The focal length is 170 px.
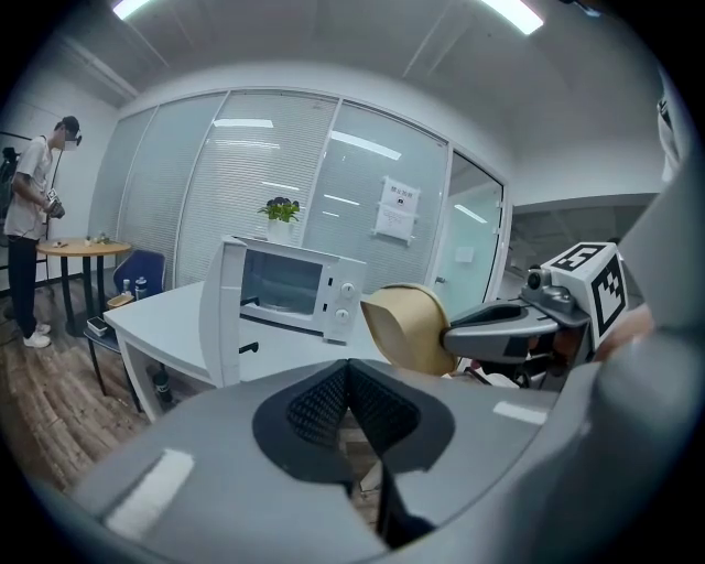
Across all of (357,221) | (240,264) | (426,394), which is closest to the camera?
(426,394)

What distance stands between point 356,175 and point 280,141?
67.9 centimetres

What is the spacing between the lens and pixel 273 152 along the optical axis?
1.04 m

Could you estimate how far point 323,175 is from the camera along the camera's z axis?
44.80 inches

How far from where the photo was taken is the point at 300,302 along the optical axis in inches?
20.88

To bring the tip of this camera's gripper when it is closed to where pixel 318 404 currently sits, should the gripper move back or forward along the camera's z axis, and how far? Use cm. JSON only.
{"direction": "back", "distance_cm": 4.1}

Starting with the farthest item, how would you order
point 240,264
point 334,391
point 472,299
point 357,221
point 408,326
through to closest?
point 472,299, point 357,221, point 240,264, point 408,326, point 334,391

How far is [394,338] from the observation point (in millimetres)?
164

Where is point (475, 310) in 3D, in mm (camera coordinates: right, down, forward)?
(140, 34, 160)

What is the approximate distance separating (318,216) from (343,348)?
39.63 inches

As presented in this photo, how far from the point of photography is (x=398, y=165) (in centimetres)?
121.2

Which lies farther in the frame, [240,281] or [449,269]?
[449,269]

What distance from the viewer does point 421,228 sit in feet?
4.37

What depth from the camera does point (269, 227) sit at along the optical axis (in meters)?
0.48

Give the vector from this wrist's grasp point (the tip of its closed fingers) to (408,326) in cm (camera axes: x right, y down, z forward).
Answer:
(4.4, -1.1, 3.2)

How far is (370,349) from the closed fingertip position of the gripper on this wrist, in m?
0.43

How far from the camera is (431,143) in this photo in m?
1.23

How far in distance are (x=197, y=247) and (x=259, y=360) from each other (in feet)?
4.39

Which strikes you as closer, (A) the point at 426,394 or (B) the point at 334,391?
(A) the point at 426,394

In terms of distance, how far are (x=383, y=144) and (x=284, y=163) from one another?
829 mm

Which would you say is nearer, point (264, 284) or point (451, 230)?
point (264, 284)

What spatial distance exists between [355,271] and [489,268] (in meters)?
2.04

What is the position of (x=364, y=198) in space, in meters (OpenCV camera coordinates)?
(0.104, -0.632, 1.215)

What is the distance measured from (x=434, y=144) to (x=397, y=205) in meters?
0.81

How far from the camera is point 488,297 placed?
5.335 feet

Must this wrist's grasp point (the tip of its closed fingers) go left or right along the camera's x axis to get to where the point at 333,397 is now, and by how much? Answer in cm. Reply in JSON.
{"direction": "left", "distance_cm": 1.8}

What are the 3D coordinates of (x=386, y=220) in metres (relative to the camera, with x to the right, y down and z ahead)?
(0.282, -0.472, 1.269)
